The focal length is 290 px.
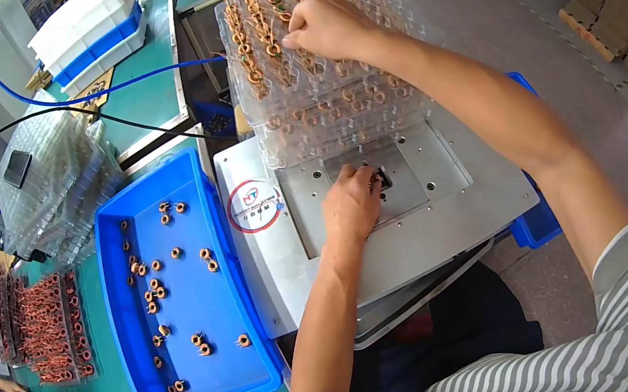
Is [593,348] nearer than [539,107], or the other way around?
[593,348]

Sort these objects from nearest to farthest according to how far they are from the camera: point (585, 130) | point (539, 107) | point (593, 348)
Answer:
point (593, 348) → point (539, 107) → point (585, 130)

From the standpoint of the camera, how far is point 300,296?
41.2 cm

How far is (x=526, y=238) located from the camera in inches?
17.98

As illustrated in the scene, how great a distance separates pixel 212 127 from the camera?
1566 mm

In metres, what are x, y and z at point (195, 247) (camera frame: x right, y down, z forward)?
(-0.225, 0.095, 0.512)

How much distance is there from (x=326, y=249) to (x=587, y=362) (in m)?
0.338

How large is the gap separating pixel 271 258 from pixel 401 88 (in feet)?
1.066

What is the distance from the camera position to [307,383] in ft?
1.002

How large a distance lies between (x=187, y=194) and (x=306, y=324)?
1.169 feet

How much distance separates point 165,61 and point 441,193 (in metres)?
0.882

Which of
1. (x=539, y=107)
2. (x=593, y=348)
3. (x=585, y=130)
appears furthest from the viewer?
(x=585, y=130)

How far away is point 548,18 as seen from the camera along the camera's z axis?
1540 millimetres

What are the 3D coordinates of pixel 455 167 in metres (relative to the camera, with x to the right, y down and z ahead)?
(0.242, -0.048, 0.459)

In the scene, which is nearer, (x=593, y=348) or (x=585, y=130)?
(x=593, y=348)

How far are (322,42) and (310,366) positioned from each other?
1.218ft

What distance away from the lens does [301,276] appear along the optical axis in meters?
0.424

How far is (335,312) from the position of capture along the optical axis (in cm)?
34.6

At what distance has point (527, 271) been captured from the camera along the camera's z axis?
973 millimetres

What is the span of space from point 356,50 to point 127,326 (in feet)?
1.871

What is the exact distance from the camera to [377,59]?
25.5cm

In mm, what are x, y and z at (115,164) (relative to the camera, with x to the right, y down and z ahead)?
(-483, -69, 580)
